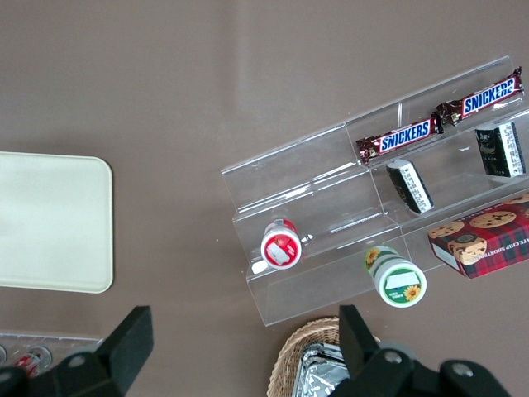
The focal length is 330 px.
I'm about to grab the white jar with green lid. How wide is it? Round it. 5 cm
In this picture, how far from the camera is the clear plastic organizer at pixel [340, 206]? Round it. 57 cm
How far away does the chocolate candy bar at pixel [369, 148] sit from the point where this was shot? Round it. 48 cm
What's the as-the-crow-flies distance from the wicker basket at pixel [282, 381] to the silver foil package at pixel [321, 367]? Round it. 9 cm
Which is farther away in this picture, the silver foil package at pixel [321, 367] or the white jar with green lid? the silver foil package
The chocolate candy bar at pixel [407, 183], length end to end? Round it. 8 cm
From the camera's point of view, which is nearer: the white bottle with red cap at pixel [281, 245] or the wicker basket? the white bottle with red cap
